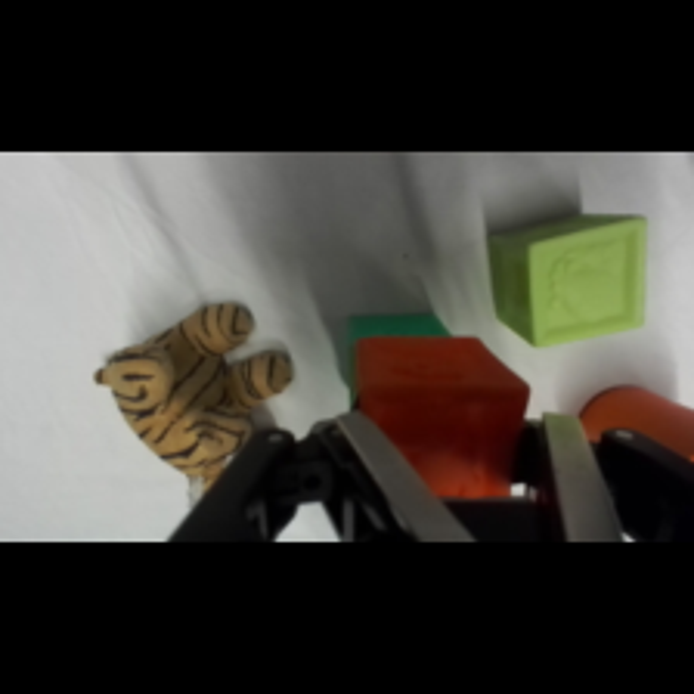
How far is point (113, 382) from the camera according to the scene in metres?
0.186

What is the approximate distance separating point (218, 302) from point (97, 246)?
76 mm

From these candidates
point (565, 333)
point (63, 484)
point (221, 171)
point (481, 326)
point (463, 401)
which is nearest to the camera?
point (463, 401)

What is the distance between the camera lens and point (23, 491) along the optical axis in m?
0.281

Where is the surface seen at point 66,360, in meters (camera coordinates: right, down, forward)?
(-0.186, 0.006, 0.247)

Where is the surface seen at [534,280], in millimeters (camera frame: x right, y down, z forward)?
(90, -35, 181)

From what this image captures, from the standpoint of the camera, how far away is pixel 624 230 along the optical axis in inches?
6.82

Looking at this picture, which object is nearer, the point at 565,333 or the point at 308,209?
the point at 565,333

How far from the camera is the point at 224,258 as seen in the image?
0.740 ft

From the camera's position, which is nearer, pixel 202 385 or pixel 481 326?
pixel 202 385

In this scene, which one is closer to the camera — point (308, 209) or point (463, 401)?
point (463, 401)

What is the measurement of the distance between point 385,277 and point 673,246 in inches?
6.76

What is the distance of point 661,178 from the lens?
21.1cm

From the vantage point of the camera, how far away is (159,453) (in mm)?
204

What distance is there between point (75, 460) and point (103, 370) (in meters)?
0.095

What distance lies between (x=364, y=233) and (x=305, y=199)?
0.039 meters

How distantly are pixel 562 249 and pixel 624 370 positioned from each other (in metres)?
0.125

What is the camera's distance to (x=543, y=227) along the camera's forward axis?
8.09 inches

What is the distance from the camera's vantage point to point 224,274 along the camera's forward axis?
0.228 meters

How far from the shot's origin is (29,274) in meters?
0.229

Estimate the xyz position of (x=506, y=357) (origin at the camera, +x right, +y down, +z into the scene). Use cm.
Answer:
(10.4, 0.4, 24.6)

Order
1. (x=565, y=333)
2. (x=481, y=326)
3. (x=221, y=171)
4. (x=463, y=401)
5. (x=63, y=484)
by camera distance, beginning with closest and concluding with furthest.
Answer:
1. (x=463, y=401)
2. (x=565, y=333)
3. (x=221, y=171)
4. (x=481, y=326)
5. (x=63, y=484)

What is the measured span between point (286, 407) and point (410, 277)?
0.120 meters
